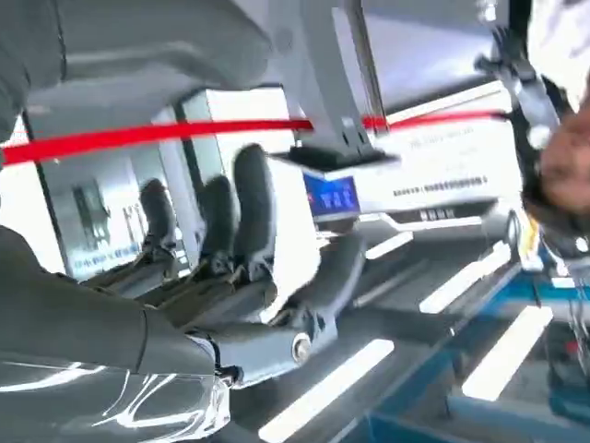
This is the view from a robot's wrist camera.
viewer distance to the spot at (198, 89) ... 346 cm
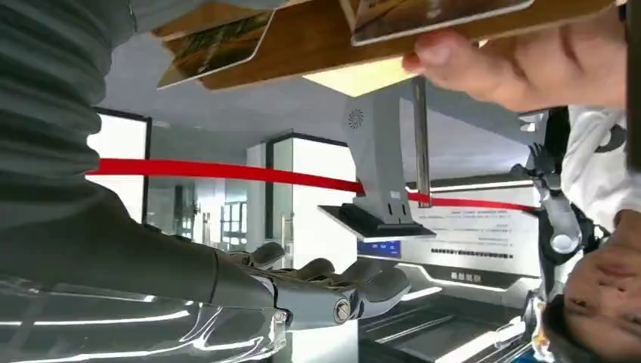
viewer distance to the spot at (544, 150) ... 160 cm
